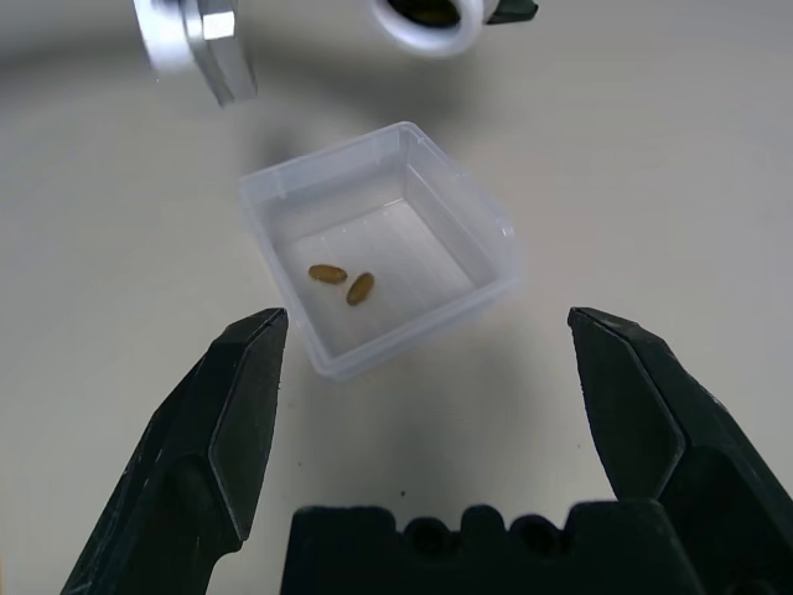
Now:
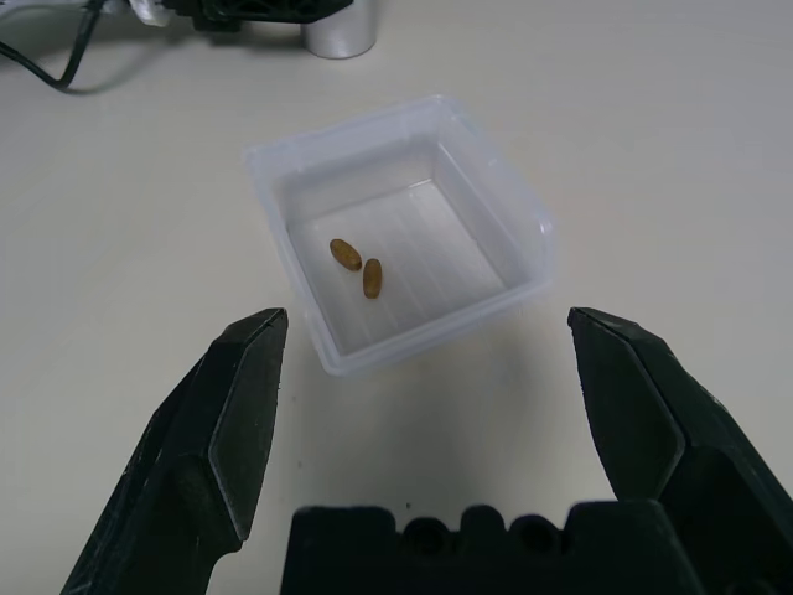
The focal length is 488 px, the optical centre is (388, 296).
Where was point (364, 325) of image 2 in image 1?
[350, 331]
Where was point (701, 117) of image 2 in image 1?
[645, 123]
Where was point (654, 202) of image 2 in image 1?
[608, 202]
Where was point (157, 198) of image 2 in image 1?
[150, 232]
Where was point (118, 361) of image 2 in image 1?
[123, 382]
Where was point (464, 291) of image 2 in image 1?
[439, 294]
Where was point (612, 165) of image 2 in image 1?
[568, 171]
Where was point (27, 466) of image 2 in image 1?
[45, 484]
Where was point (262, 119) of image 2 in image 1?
[242, 153]
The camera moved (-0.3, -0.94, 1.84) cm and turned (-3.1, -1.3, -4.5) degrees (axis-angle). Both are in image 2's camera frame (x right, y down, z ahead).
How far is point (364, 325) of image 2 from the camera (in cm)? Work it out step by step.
Match in image 1: (350, 331)
Lens distortion: small
Corrected for the turn = (350, 331) rotated by (3.1, 1.3, 4.5) degrees = (360, 302)
Shift in y = 302 - 325 = -23 px
Pixels from centre = 302 - 296 = 6 px
Depth = (focal length * move down - pixels from centre * move ahead) / shift = (488 * (-0.94) - 6 * 1.84) / (-23) = (-458.72 - 11.04) / (-23) = -469.76 / (-23) = 20.4 cm
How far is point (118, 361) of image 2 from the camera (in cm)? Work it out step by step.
Match in image 1: (123, 382)
Lens distortion: small
Corrected for the turn = (123, 382) rotated by (3.1, 1.3, 4.5) degrees = (134, 334)
Shift in y = 334 - 361 = -27 px
Pixels from centre = 334 - 296 = 38 px
Depth = (focal length * move down - pixels from centre * move ahead) / shift = (488 * (-0.94) - 38 * 1.84) / (-27) = (-458.72 - 69.92) / (-27) = -528.64 / (-27) = 19.6 cm
